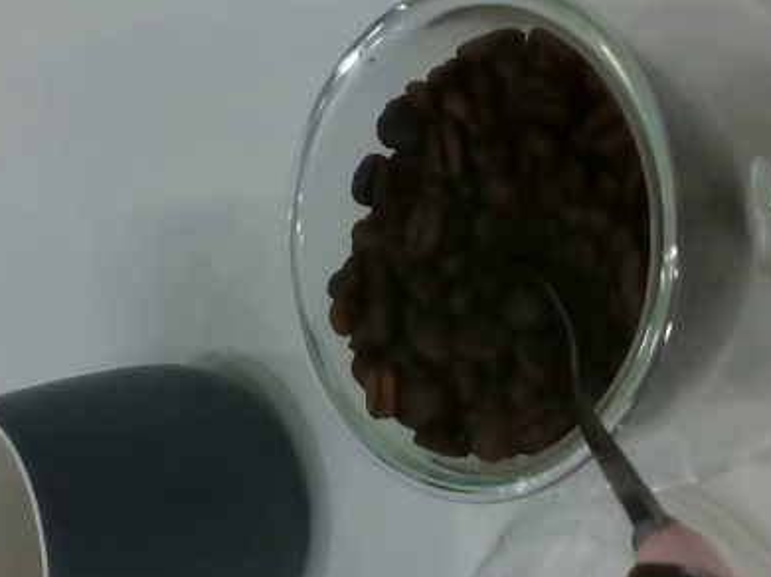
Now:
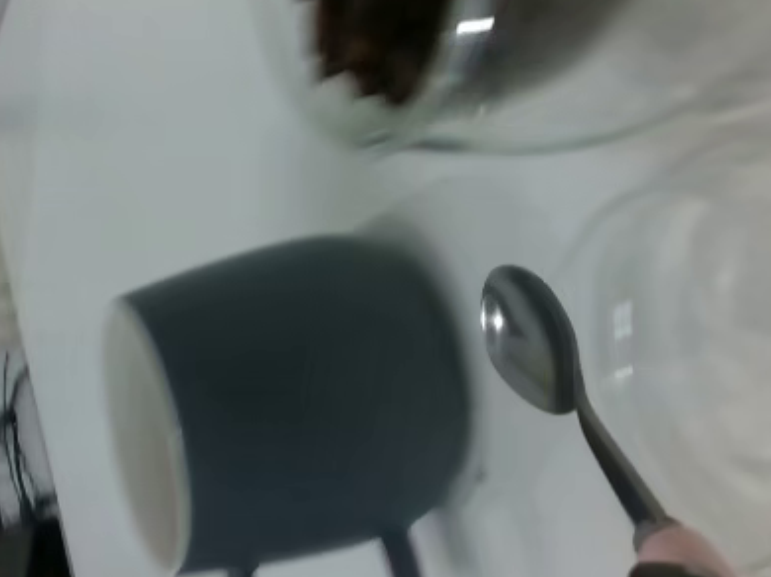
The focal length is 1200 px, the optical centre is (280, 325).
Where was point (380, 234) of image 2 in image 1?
[237, 366]
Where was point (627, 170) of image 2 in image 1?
hidden
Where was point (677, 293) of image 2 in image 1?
[560, 574]
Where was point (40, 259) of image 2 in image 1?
out of view
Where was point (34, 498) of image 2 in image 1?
out of view
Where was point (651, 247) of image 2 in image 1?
[545, 525]
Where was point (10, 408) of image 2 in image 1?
out of view
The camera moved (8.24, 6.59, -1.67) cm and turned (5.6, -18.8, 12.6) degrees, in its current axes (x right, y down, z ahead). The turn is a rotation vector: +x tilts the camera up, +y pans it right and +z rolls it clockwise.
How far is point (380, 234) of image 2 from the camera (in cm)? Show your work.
In image 1: (237, 366)
Lens distortion: small
Corrected for the turn = (237, 366) rotated by (-5.6, 18.8, -12.6) degrees = (664, 453)
Disparity in x = 664 - 380 = 284 px
Pixels from centre = 664 - 280 = 384 px
Depth = (focal length * move right - pixels from centre * move ahead) / disparity = (1200 * 8.24 - 384 * (-1.67)) / 284 = (9888 - (-641.28)) / 284 = 10529.28 / 284 = 37.1 cm
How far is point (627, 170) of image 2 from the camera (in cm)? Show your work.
In image 1: hidden, so can't triangulate
Estimated depth ≈ 26.5 cm
